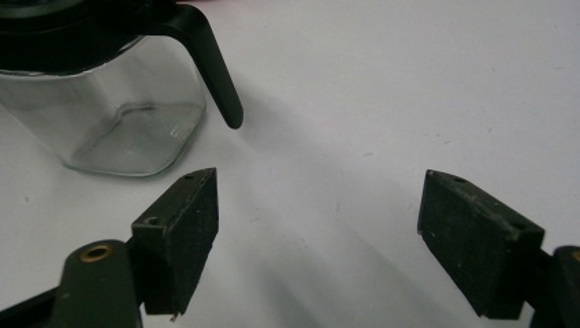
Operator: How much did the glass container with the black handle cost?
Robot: I can't tell its price from the photo.
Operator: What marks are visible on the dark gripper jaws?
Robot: The dark jaws have pale scuffs and worn edges.
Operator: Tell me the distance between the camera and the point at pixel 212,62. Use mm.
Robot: 128 mm, roughly.
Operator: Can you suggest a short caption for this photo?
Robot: Open gripper near a glass pot
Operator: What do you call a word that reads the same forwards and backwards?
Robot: A palindrome
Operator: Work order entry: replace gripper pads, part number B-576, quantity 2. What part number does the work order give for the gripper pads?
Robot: The part number for the gripper pads is B-576.
